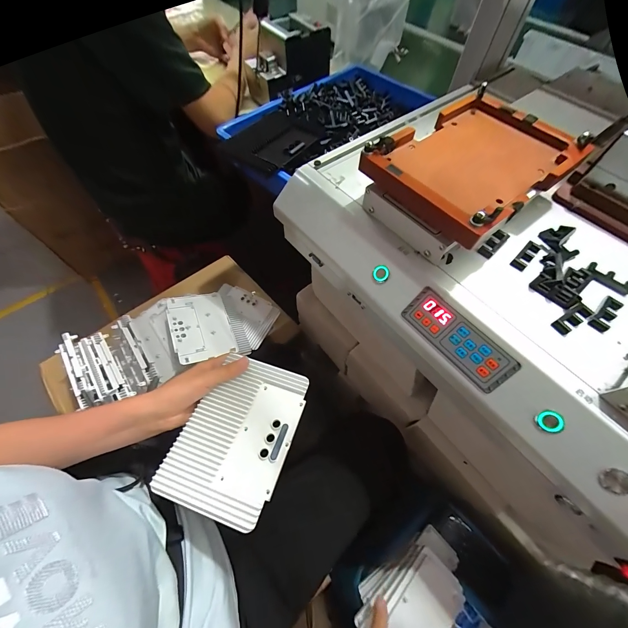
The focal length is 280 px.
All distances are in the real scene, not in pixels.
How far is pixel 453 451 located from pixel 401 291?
0.409 m

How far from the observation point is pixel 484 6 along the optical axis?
429 mm

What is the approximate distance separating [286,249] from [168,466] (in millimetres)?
745

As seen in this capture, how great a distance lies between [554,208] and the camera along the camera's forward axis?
14.31 inches

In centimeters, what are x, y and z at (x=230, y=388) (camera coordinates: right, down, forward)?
(-11.4, 10.3, 39.0)

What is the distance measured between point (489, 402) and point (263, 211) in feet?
2.206

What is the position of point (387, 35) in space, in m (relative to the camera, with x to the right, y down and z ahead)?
(0.179, -0.673, 0.683)

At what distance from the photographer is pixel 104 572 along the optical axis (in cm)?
20.6

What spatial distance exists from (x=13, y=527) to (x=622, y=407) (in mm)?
462

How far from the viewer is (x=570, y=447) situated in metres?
0.252

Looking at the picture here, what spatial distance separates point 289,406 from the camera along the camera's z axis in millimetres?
380

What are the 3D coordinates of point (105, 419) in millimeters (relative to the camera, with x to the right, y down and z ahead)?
(-251, 127, 342)

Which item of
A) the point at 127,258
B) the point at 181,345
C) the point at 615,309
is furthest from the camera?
the point at 127,258

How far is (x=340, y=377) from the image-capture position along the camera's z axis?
2.579 feet

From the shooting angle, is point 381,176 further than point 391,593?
No

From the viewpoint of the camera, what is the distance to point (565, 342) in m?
0.274

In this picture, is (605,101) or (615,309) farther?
(605,101)

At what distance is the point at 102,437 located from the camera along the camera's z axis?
340mm

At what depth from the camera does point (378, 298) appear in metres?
0.335

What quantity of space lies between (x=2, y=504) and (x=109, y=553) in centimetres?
8.3

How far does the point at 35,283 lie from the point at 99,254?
1.751ft

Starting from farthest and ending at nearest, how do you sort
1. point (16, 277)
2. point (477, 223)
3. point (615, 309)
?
1. point (16, 277)
2. point (615, 309)
3. point (477, 223)

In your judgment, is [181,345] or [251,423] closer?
[251,423]
